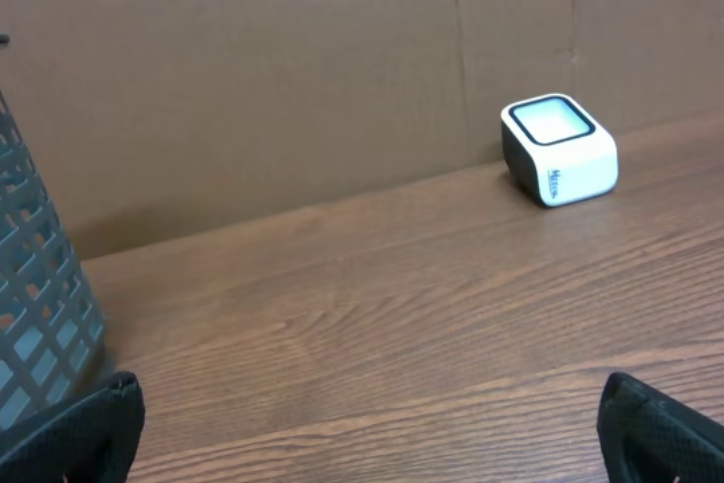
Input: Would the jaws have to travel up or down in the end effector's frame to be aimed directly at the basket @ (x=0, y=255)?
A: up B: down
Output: B: down
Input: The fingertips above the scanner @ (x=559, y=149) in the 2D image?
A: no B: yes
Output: A: no
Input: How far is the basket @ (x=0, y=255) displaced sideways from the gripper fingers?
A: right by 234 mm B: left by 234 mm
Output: B: left by 234 mm
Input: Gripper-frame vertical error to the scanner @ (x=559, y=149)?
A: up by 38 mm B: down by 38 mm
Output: B: down by 38 mm
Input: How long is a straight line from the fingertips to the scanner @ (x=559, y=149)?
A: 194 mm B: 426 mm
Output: B: 426 mm
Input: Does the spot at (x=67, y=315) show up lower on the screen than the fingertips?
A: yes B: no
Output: B: no
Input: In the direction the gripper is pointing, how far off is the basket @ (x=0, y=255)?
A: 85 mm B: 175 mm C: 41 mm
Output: B: 175 mm
